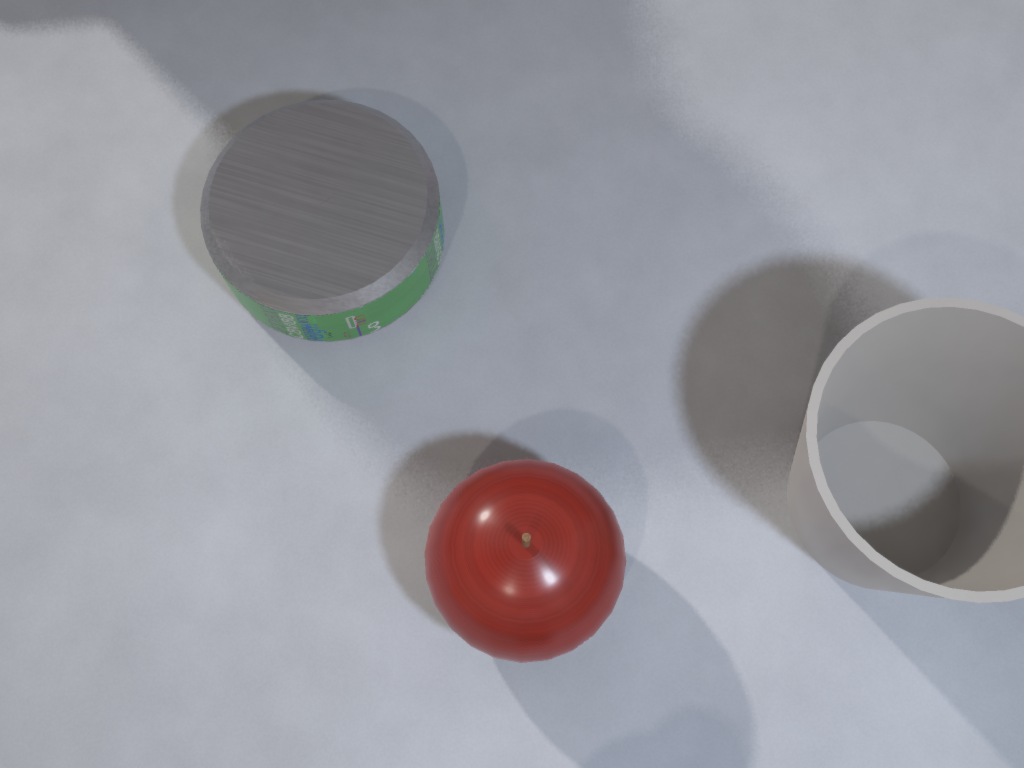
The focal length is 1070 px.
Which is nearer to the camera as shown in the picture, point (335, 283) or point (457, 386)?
point (335, 283)

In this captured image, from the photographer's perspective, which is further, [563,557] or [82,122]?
[82,122]

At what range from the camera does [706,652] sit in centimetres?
36.3

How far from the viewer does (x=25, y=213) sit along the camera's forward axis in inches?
16.32

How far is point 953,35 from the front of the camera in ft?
1.44

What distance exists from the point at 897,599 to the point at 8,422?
32.1 cm

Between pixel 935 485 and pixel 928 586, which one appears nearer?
pixel 928 586

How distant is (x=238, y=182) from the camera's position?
37.9 centimetres

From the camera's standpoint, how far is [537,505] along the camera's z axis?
0.32 m

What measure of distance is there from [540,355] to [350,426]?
74 mm

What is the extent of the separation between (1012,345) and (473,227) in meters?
0.19

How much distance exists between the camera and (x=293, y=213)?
375 millimetres

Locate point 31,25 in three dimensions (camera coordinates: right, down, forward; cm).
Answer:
(-19.8, -14.7, 44.1)

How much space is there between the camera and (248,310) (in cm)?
39.4

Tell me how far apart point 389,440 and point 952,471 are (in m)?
0.20

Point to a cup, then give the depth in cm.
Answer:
(918, 454), 38.0 cm

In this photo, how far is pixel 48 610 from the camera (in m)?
0.37

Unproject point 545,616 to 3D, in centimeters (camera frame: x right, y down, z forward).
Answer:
(1.0, 6.8, 31.5)
